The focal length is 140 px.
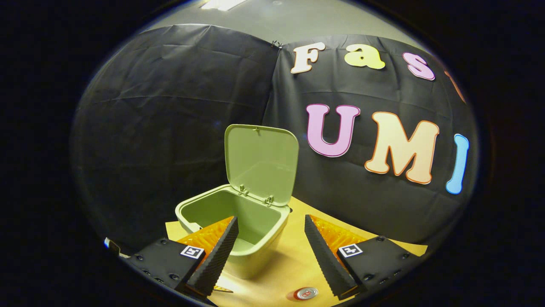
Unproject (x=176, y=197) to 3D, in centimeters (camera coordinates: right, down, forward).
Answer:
(-56.9, 20.3, 68.7)

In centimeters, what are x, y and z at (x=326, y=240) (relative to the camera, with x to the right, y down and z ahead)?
(4.4, 6.4, 9.0)

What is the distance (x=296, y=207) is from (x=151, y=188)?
850 millimetres

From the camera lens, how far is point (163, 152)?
586 mm

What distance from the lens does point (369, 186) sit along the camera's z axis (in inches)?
19.99

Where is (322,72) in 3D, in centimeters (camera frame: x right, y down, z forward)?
(30.7, -63.6, 60.6)

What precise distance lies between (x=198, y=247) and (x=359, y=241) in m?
0.12

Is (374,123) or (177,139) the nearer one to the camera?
(374,123)

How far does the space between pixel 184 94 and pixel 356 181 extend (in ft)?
3.38

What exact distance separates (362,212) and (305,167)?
17.14 inches

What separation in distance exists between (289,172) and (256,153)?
86 mm

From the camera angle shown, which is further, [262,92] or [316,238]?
[262,92]

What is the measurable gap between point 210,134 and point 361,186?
0.87 m

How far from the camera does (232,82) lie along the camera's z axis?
755 mm

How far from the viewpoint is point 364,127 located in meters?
0.50

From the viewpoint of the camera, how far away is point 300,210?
2.456ft

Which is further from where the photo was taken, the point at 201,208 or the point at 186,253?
the point at 201,208

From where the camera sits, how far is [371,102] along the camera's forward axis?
0.44 m

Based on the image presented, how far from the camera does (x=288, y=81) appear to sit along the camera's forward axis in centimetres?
83.9

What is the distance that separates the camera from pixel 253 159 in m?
0.31

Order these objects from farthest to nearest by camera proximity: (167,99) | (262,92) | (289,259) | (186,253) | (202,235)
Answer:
(262,92) → (167,99) → (289,259) → (202,235) → (186,253)

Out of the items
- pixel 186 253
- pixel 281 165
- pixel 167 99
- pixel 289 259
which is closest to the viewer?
pixel 186 253

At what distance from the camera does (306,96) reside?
0.74 m
